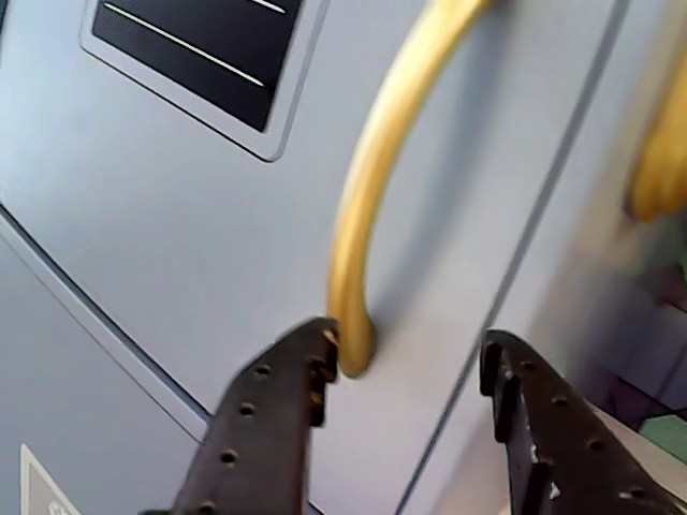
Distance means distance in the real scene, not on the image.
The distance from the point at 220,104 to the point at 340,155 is 6 centimeters.
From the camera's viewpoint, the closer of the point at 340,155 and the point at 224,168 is the point at 340,155.
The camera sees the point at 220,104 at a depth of 25 centimeters.
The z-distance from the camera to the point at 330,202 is 23 centimeters.
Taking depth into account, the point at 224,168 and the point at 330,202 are 5 centimeters apart.
